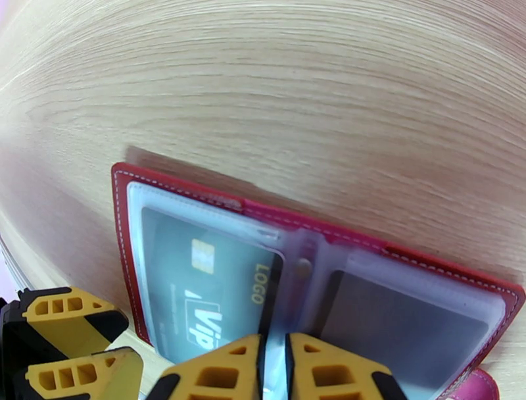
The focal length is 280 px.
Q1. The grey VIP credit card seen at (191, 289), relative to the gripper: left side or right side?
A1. Left

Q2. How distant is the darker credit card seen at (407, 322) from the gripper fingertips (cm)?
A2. 4.5 cm

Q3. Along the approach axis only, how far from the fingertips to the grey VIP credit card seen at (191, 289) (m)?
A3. 0.012 m

